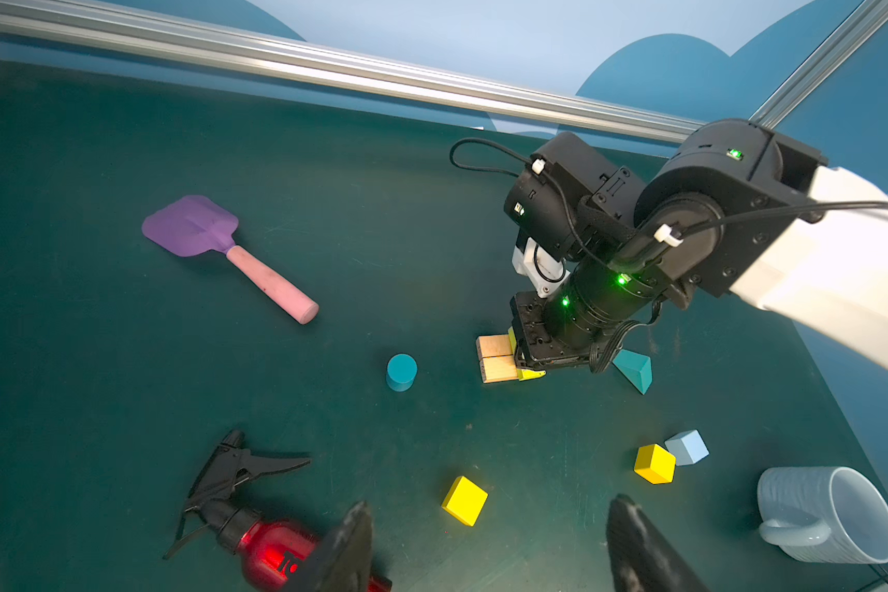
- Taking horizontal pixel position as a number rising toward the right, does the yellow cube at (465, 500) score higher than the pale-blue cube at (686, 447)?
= no
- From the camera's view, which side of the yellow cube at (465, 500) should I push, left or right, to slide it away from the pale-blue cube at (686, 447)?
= right
